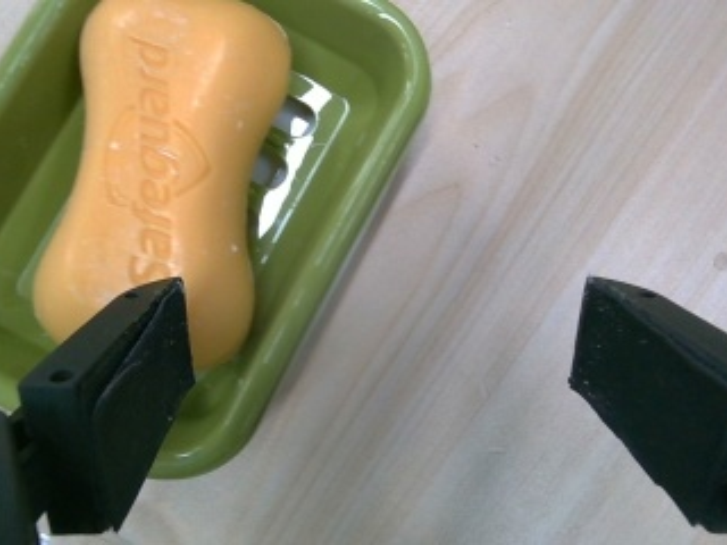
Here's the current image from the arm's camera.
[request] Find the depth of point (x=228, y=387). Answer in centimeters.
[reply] 12.0 cm
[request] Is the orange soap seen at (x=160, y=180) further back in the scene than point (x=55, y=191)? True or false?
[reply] false
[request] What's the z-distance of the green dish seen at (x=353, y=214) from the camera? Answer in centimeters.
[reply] 11.9 cm
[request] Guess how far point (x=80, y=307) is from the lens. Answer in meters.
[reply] 0.103 m
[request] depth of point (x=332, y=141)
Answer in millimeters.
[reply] 145 mm
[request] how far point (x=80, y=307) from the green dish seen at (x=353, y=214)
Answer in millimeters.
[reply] 65 mm
